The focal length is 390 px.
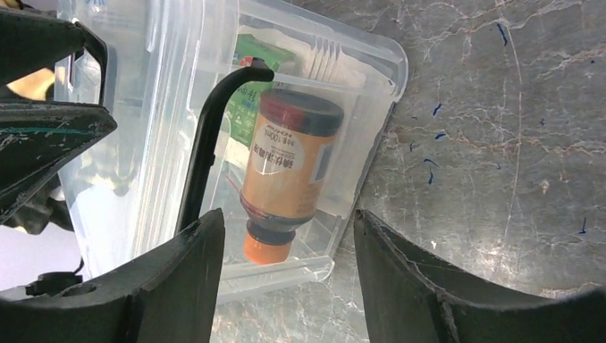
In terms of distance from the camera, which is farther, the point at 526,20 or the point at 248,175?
the point at 248,175

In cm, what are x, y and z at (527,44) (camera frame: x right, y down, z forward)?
(9.3, -5.3, 16.2)

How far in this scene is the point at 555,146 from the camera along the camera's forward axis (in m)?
0.15

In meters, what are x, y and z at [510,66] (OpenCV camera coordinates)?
(0.089, -0.045, 0.166)

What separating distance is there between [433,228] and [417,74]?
0.260ft

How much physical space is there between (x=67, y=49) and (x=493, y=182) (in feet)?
0.72

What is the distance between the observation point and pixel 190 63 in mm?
135

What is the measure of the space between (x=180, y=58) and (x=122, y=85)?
5.9 centimetres

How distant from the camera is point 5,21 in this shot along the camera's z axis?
0.17m

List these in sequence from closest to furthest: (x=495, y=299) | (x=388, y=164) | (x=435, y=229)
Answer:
(x=495, y=299)
(x=435, y=229)
(x=388, y=164)

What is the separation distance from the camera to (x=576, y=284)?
5.77 inches

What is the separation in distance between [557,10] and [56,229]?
0.90 meters

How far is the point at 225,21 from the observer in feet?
0.46

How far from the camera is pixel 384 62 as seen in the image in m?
0.20

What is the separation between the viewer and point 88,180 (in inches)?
8.39

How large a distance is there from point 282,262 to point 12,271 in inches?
30.51

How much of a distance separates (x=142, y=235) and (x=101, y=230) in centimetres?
6.2

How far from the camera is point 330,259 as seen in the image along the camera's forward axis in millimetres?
242

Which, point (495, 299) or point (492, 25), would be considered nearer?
point (495, 299)

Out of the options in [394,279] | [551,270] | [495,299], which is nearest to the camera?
[495,299]

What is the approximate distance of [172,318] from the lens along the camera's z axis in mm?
84

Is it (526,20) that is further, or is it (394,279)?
(526,20)

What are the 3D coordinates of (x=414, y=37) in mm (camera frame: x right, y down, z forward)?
(58, -70, 205)
